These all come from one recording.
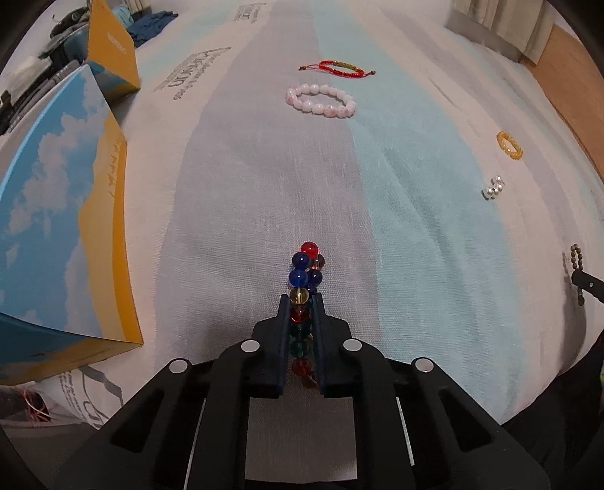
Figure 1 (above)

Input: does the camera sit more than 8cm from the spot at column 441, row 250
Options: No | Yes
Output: Yes
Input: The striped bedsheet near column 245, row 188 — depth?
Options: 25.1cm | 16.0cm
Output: 16.0cm
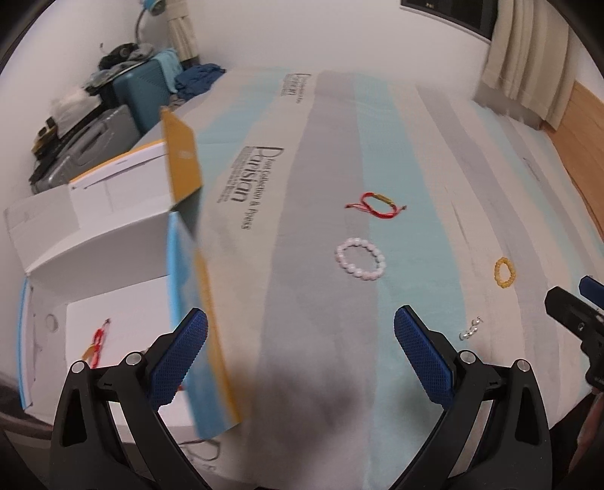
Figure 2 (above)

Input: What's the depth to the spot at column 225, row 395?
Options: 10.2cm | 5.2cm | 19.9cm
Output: 19.9cm
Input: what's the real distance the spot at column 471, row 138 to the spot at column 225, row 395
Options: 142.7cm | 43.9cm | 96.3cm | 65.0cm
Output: 96.3cm
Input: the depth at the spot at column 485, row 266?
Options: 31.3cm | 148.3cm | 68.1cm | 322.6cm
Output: 31.3cm
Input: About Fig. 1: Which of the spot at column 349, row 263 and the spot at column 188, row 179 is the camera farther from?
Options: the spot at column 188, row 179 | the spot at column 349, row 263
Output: the spot at column 188, row 179
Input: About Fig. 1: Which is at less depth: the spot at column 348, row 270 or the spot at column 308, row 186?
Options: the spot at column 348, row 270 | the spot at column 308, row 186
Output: the spot at column 348, row 270
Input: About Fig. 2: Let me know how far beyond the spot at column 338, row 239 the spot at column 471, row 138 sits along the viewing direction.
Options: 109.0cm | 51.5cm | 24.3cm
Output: 24.3cm
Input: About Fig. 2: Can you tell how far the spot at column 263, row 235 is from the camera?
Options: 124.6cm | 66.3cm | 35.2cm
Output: 35.2cm
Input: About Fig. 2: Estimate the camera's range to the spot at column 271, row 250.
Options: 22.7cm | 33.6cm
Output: 33.6cm
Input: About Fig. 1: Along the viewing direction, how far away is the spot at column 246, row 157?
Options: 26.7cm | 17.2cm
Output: 17.2cm
